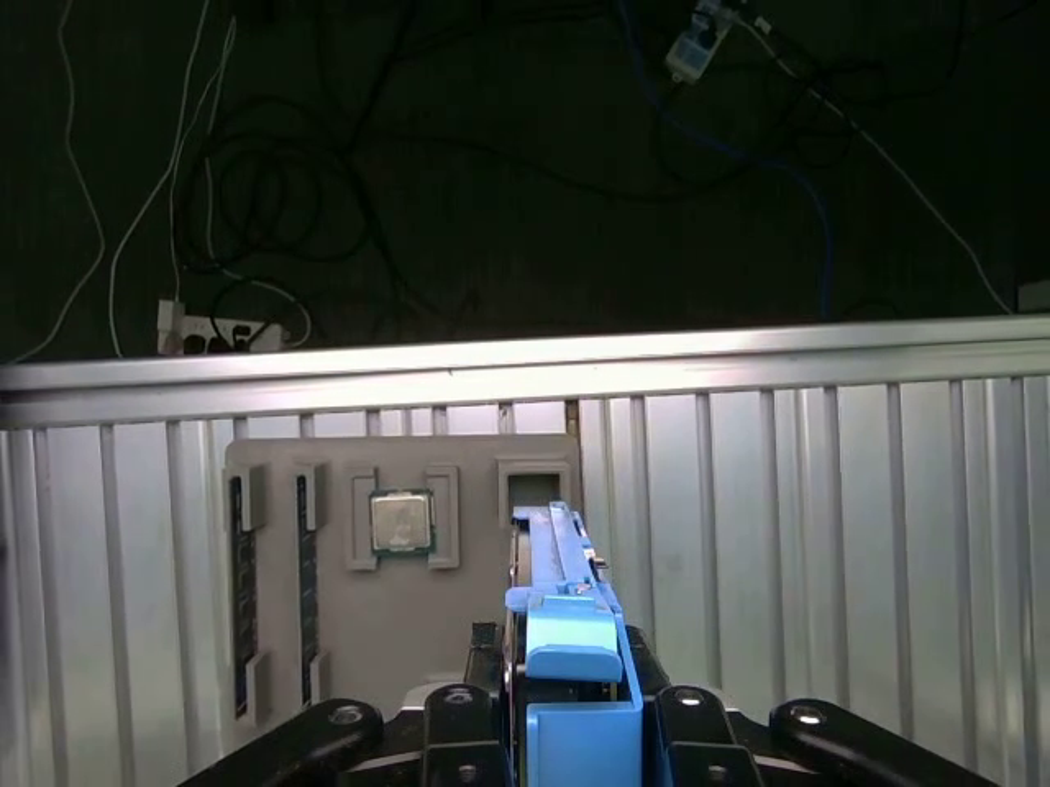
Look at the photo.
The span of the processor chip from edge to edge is 3.5 centimeters.
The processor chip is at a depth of 37.0 centimeters.
